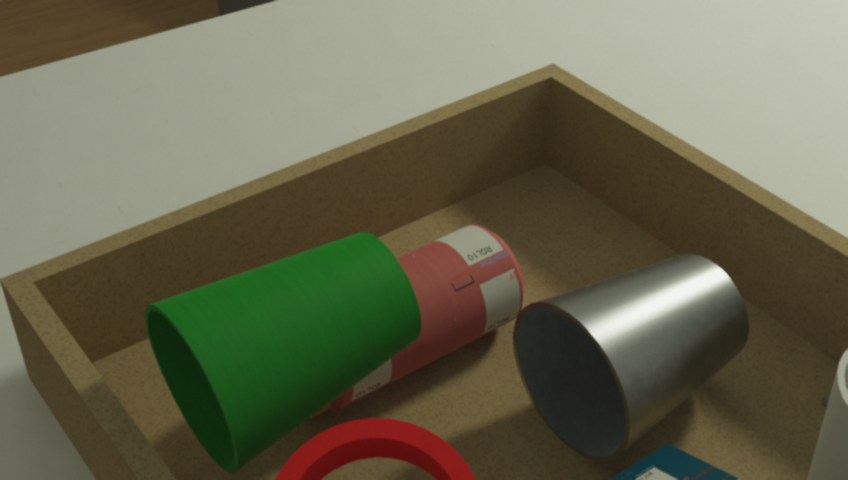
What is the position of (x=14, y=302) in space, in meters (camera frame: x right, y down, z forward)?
(-0.220, 0.034, 0.634)

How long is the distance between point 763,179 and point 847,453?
0.363 metres

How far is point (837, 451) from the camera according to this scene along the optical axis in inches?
20.53

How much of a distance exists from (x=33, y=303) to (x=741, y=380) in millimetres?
397

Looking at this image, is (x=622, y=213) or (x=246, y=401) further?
(x=622, y=213)

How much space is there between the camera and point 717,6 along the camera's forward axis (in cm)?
106.2

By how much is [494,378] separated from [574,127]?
215 mm

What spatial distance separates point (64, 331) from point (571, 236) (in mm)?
340

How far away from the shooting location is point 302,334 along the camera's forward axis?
21.48 inches

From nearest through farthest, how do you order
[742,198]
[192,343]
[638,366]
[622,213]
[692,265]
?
1. [192,343]
2. [638,366]
3. [692,265]
4. [742,198]
5. [622,213]

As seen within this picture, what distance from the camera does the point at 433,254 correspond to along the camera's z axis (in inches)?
26.55

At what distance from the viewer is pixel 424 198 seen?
2.624ft

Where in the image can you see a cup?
(641,342)

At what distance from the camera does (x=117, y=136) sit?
2.958 ft

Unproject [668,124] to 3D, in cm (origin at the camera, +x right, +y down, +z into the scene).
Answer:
(18.8, -8.9, 90.5)

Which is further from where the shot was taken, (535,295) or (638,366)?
(535,295)

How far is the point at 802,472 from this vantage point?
0.624m

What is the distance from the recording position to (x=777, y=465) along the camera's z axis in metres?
0.628
